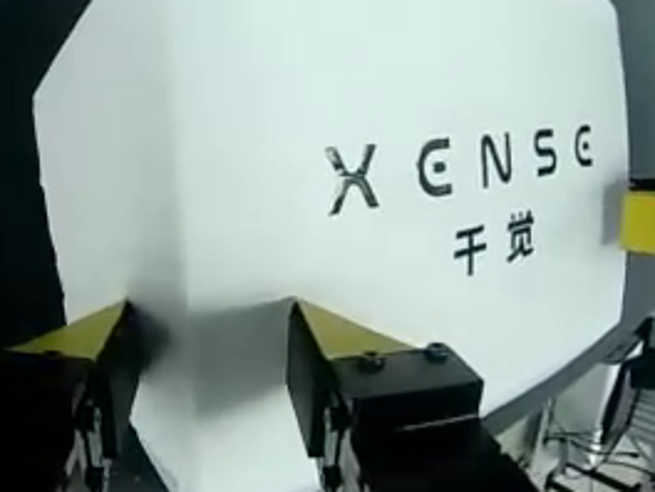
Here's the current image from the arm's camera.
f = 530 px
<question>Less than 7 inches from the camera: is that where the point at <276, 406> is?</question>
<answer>yes</answer>
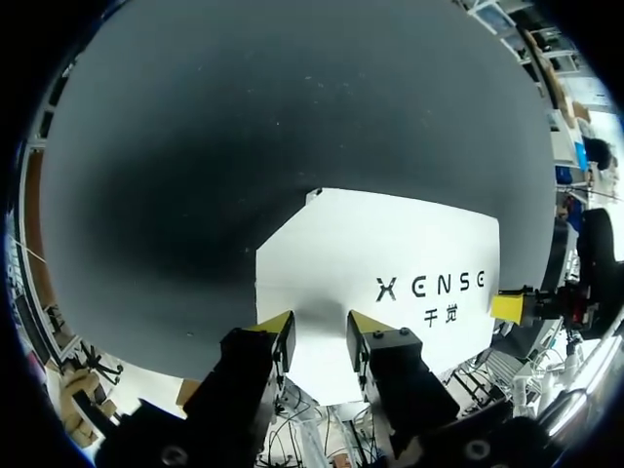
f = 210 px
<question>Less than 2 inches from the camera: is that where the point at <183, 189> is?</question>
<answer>no</answer>
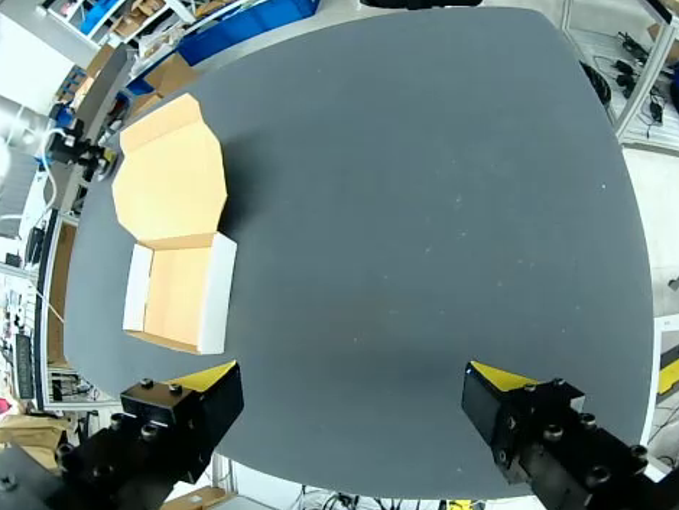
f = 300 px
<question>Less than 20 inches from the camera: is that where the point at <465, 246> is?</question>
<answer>yes</answer>
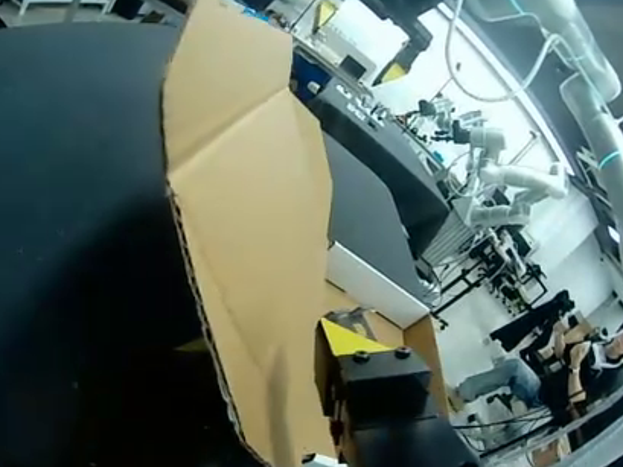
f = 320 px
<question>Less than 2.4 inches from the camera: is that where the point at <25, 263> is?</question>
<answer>no</answer>
